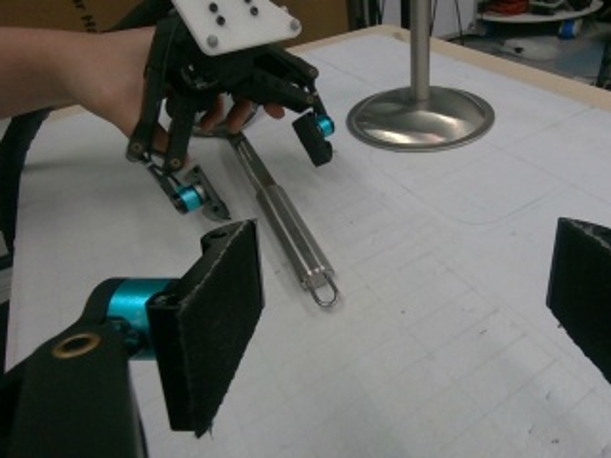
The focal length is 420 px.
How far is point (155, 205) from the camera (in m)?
0.339
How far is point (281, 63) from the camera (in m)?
0.293
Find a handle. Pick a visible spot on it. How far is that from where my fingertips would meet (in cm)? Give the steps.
Where the fingertips would meet: at (395, 252), depth ≈ 11.2 cm
Handle: at (287, 229), depth ≈ 27.8 cm
Ahead = object depth − fingertip depth = 27.8 − 11.2 = 16.6 cm
Right of the fingertips ≈ -5.9 cm
Down from the fingertips ≈ -0.6 cm
Distance = √(ahead² + right² + down²) = √(16.6² + (-5.9)² + (-0.6)²) = 17.6 cm
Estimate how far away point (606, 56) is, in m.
1.503
